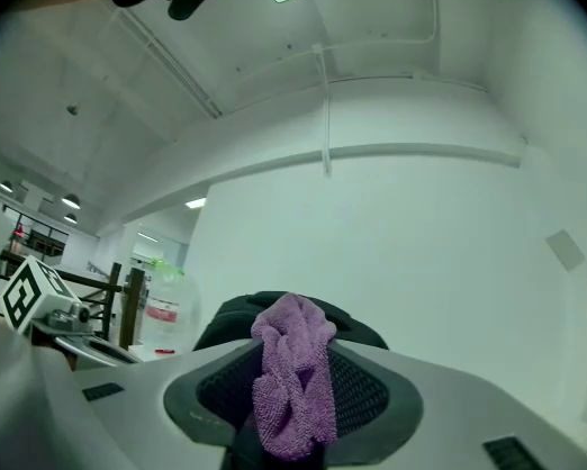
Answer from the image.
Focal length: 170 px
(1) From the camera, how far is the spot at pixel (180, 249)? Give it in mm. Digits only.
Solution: 4094
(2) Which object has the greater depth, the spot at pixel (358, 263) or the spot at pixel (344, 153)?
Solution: spot at pixel (344, 153)
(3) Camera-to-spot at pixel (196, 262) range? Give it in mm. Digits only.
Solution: 1081
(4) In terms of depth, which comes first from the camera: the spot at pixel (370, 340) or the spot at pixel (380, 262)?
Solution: spot at pixel (370, 340)
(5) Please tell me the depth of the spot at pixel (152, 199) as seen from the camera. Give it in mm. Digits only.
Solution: 1884
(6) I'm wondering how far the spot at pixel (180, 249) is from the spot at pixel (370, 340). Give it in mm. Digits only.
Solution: 5041
